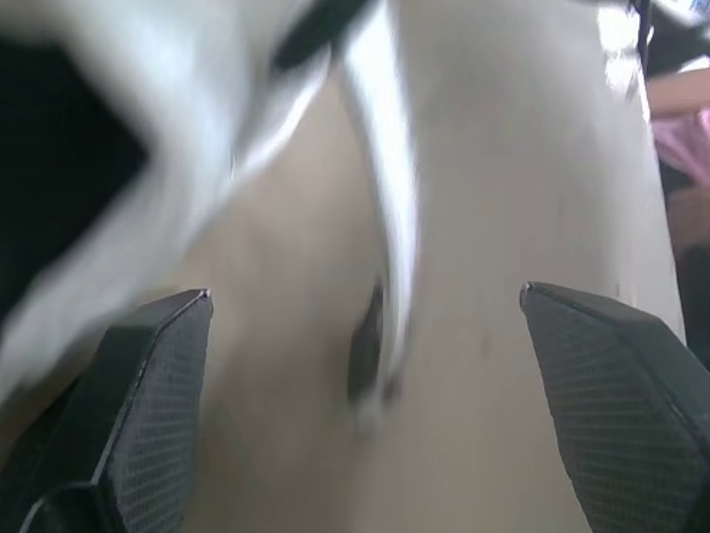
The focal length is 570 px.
From the camera's point of view, is the surface at 307,268 more than 0.068 metres away?
Yes.

From the camera's point of view, is the surface at 631,274 more than 0.4 metres away?
No.

From the camera's point of view, is the surface at 617,29 more than 0.4 metres away?
No.

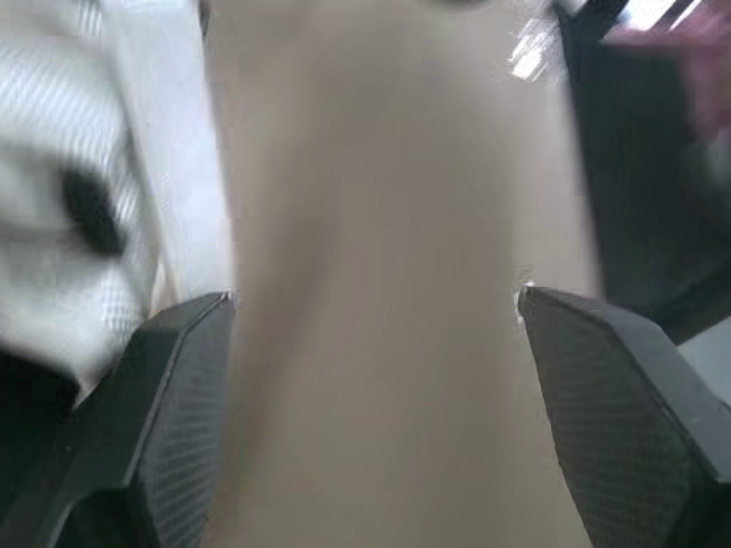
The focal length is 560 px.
From the camera's point of view, is the surface at 197,460 more than 0.2 metres away?
No.

From the camera's point of view, is the surface at 411,103 more than 0.3 metres away?
No.

From the camera's point of view, is the surface at 2,174 more than 0.033 metres away?
Yes.

